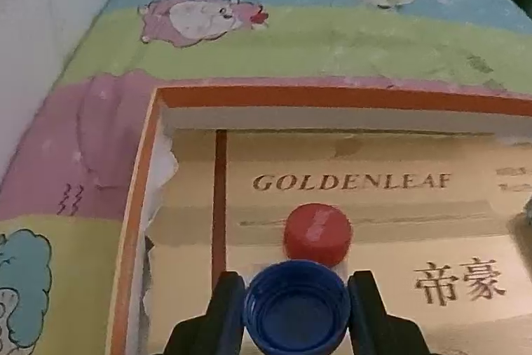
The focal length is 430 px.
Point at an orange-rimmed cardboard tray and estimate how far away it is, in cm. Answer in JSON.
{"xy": [373, 97], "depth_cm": 24.9}
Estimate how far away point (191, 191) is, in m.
0.217
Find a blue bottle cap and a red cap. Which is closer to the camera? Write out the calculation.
Blue bottle cap: at (296, 319), depth ≈ 11.9 cm
Red cap: at (317, 233), depth ≈ 18.5 cm
Compare the depths: 11.9 < 18.5
Answer: blue bottle cap
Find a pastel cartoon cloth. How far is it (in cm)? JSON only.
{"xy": [303, 19], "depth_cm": 37.1}
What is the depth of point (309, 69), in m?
0.312
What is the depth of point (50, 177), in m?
0.218
